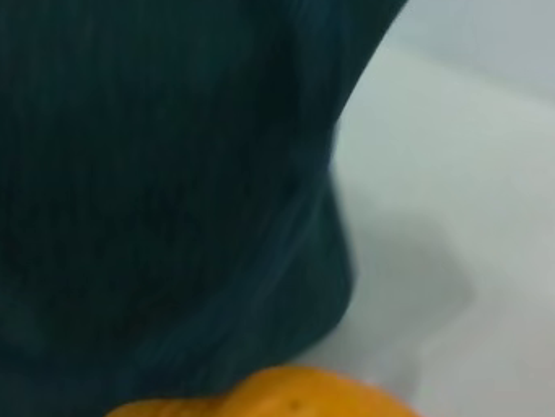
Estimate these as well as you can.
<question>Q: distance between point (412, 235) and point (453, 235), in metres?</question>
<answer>0.017 m</answer>
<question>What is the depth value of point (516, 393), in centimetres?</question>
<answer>35.0 cm</answer>
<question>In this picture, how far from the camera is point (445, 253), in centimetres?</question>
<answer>42.0 cm</answer>
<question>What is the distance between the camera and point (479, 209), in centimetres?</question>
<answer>44.6 cm</answer>
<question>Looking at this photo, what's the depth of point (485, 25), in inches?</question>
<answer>21.4 in</answer>
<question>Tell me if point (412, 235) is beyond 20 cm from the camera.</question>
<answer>yep</answer>
